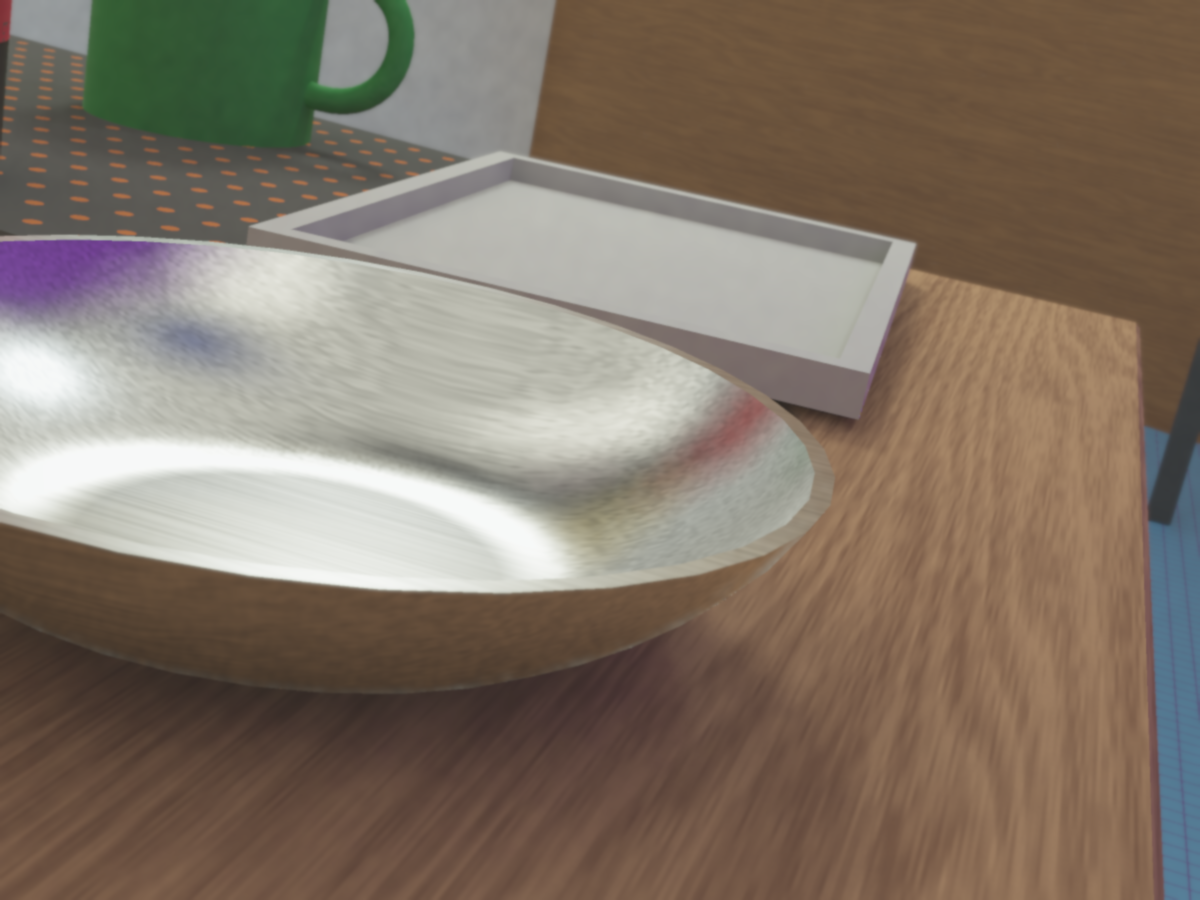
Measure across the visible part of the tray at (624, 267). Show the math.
Actual size ≈ 15.9 cm
Opposite edges: (339, 199), (888, 331)
Size in the image = √((888 − 339)² + (331 − 199)²) = 565 px
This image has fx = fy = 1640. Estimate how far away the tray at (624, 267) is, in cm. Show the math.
Depth = focal length × actual size ÷ size in the image = 1640 × 15.9 ÷ 565 = 46.2 cm
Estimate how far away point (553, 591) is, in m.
0.18
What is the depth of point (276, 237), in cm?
41.1
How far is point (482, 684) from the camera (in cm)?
20.4
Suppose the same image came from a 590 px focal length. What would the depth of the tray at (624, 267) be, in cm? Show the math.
Depth = focal length × actual size ÷ size in the image = 590 × 15.9 ÷ 565 = 16.6 cm
